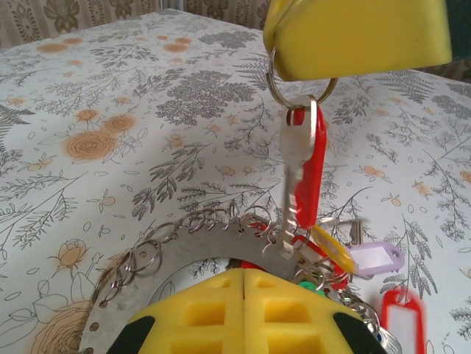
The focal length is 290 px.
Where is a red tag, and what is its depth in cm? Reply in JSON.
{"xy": [401, 318], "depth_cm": 16.5}
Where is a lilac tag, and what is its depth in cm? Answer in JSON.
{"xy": [375, 258], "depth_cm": 20.3}
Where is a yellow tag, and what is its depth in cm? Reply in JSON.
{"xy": [327, 243], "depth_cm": 17.2}
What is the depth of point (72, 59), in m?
0.402
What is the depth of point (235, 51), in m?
0.494
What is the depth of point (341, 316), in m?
0.062
